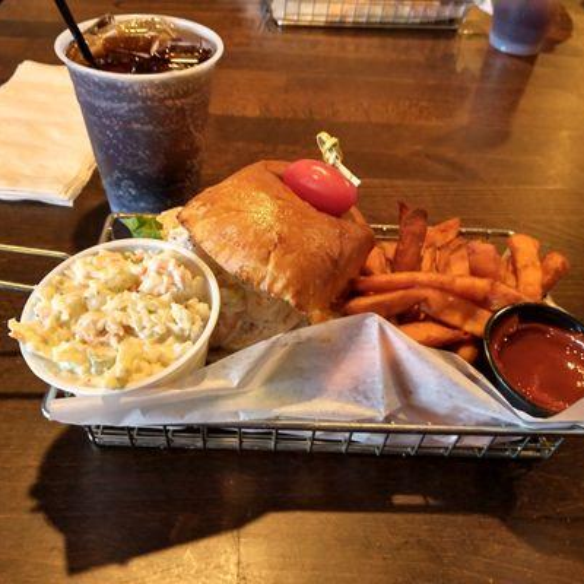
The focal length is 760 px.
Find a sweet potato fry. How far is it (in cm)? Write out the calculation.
Location: (444, 283)
Edge pixels: (356, 279), (524, 298)
Apparent size = sqrt((524 - 356)^2 + (298 - 279)^2) = 169 px
Actual size ≈ 8.4 cm
Depth = focal length * actual size / apparent size = 760 * 8.4 / 169 = 37.8 cm
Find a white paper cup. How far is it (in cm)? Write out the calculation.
Location: (155, 378)
Edge pixels: (24, 359), (218, 288)
Apparent size = sqrt((218 - 24)^2 + (359 - 288)^2) = 207 px
Actual size ≈ 8.8 cm
Depth = focal length * actual size / apparent size = 760 * 8.8 / 207 = 32.3 cm
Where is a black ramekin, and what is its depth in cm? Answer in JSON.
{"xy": [545, 319], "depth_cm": 37.7}
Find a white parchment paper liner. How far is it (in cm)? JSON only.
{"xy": [354, 389], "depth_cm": 34.5}
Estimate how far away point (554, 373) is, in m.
0.36
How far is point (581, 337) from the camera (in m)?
0.37
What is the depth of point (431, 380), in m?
0.34
